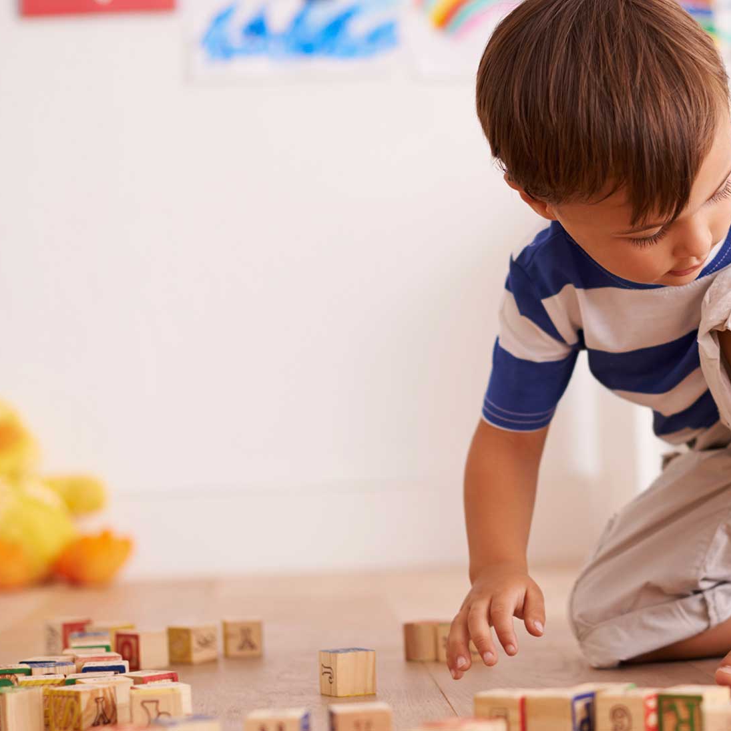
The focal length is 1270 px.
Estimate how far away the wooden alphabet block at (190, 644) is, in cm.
104.5
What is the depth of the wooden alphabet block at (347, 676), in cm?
84.4
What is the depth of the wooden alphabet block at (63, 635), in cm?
111.5
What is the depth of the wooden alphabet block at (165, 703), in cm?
73.3
